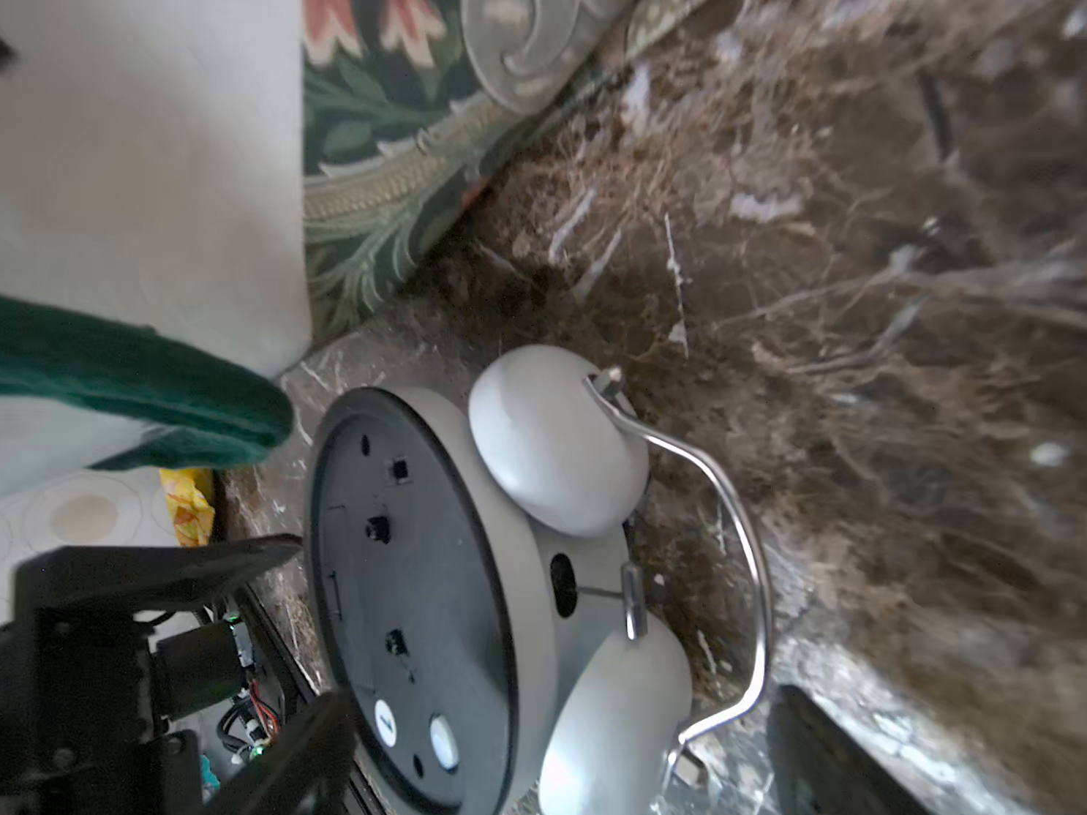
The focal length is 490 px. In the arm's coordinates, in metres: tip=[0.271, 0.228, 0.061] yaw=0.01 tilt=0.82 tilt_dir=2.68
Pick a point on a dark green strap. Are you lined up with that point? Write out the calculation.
Dark green strap: at (235, 422)
Going straight down, the gripper lands at: (616, 675)
Offset right in the picture ~ -0.077 m
Offset up in the picture ~ 0.050 m
Picture right, in the arm's axes = (cos(yaw), sin(yaw)) = (cos(0.01), sin(0.01)) = (1.000, 0.010)
Picture up, in the arm's axes = (-sin(yaw), cos(yaw)) = (-0.010, 1.000)
Move = offset right * picture right + offset up * picture up = -0.077 * (1.000, 0.010) + 0.050 * (-0.010, 1.000) = (-0.077, 0.049) m
New position = tip + move = (0.271, 0.228) + (-0.077, 0.049) = (0.194, 0.277) m
Distance to move = sqrt((-0.077)**2 + 0.049**2) = 0.091 m
Lined up (within 0.02 m)? 0.091 >= 0.02, so no
